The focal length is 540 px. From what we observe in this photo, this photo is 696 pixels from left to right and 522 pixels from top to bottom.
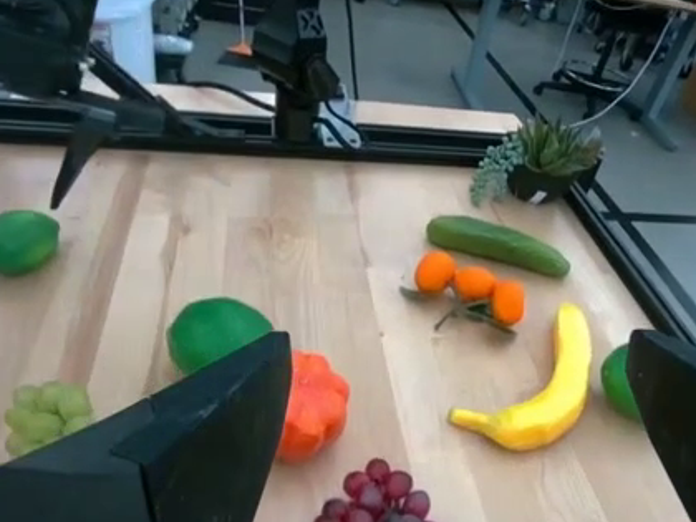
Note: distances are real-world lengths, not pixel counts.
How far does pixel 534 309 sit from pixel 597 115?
9.508 feet

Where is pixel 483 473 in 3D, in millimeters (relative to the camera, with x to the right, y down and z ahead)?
(103, 162, 398)

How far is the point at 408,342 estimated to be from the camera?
489 mm

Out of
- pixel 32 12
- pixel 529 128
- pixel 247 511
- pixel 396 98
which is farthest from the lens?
pixel 396 98

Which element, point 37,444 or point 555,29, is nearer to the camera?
point 37,444

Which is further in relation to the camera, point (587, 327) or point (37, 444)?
point (587, 327)

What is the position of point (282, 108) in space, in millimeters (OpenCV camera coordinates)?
(-79, -189, 674)

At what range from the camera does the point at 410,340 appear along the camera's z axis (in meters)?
0.49

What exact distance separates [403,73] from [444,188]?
8.469 ft

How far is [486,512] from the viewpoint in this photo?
1.231 ft

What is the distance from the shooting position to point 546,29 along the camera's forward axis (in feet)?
13.48

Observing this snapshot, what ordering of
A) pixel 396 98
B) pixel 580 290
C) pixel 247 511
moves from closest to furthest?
pixel 247 511, pixel 580 290, pixel 396 98

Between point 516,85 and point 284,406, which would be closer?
point 284,406

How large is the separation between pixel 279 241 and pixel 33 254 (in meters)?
0.22

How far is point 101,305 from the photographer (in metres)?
0.48

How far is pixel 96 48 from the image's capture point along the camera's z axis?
597 millimetres

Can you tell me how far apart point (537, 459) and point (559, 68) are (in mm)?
3343

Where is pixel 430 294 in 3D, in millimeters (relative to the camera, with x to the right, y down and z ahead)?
(84, 34, 538)

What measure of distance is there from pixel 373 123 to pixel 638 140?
106.58 inches

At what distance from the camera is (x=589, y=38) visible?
11.037 feet

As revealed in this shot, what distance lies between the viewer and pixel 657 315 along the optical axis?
53.7cm

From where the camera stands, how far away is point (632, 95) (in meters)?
3.14

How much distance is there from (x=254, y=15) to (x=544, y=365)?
127.31 inches
